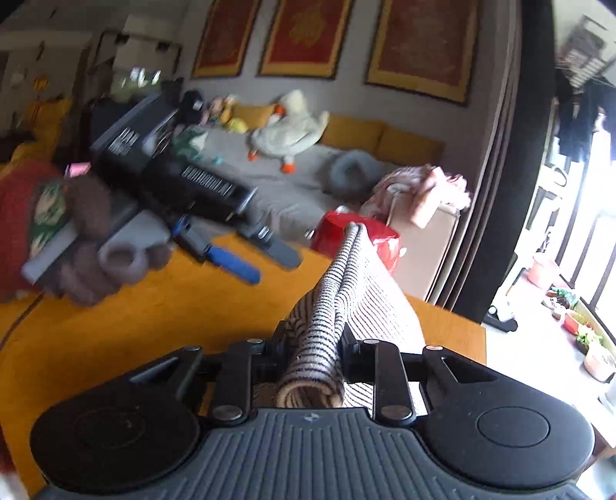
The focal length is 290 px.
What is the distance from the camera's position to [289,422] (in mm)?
53

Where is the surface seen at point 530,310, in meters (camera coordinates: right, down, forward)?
(1.911, 0.433, 1.942)

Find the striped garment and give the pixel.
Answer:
(347, 292)

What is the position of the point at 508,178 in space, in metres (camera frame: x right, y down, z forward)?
(0.898, -0.376, 1.044)

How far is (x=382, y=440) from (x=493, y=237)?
145.6 centimetres

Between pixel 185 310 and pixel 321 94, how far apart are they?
75.98 inches

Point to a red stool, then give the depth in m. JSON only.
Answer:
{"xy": [384, 246], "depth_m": 0.739}

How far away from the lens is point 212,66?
7.059ft

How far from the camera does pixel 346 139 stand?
5.641 ft

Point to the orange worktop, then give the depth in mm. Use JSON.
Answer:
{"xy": [154, 319], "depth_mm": 300}

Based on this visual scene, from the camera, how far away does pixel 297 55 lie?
5.850ft

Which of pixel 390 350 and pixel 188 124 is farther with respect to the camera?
pixel 188 124

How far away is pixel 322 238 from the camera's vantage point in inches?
30.55

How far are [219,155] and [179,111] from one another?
2.692 ft

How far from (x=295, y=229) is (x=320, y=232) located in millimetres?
387

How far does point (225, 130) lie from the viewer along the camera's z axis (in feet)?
6.64

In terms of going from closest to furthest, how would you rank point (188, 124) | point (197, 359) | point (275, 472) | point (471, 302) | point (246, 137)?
point (275, 472) → point (197, 359) → point (471, 302) → point (246, 137) → point (188, 124)

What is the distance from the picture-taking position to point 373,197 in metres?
1.12

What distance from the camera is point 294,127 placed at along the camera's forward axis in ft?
5.85

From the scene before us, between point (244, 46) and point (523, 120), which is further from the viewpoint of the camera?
point (244, 46)
